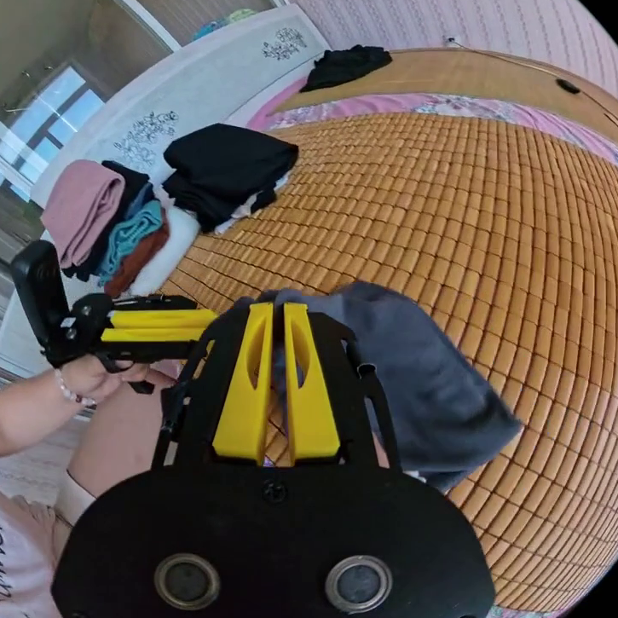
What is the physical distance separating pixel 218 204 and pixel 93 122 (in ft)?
2.566

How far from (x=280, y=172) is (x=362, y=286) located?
0.365 meters

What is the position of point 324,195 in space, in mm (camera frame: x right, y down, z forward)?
(37, -237, 471)

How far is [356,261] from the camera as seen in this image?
372 mm

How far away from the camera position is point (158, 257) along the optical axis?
549 mm

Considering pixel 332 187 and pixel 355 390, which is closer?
pixel 355 390

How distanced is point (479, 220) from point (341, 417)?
1.327 feet

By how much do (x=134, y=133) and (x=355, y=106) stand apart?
0.865 m

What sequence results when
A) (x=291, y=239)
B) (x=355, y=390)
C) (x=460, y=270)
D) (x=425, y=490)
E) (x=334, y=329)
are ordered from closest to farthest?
(x=425, y=490) < (x=355, y=390) < (x=334, y=329) < (x=460, y=270) < (x=291, y=239)

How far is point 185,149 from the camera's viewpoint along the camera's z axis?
0.465 m

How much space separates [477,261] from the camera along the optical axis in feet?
0.974

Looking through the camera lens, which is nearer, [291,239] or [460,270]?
[460,270]

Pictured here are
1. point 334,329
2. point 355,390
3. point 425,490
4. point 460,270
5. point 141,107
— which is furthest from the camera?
point 141,107

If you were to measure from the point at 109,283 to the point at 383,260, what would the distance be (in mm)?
641

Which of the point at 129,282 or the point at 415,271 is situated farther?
the point at 129,282

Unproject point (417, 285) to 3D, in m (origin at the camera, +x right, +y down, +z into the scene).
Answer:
(0.151, -0.031, 0.317)

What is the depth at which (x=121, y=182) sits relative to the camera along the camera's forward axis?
37.8 cm

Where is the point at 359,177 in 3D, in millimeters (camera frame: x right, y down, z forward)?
(113, -273, 456)

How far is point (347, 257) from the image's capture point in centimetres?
38.3

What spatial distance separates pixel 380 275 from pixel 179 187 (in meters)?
0.516

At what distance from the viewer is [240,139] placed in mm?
505

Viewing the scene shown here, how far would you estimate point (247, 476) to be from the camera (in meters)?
0.046

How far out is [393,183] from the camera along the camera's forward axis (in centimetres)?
41.7
